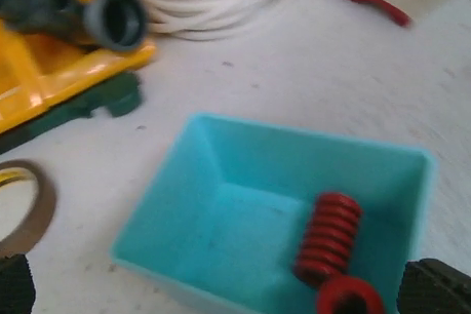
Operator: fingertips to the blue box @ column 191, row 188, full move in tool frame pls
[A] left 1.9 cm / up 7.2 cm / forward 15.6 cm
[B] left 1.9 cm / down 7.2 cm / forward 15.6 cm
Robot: B
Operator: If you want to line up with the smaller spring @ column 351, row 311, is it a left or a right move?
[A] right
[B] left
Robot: A
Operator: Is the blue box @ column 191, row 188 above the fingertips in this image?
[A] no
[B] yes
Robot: B
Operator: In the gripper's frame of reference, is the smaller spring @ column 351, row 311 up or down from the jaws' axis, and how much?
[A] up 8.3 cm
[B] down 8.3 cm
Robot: B
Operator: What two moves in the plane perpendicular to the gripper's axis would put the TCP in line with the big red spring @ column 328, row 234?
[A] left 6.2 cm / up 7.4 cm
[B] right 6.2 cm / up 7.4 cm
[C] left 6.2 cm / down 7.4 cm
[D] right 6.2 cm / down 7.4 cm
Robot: D
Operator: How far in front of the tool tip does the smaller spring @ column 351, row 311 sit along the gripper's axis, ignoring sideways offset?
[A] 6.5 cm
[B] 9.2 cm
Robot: A
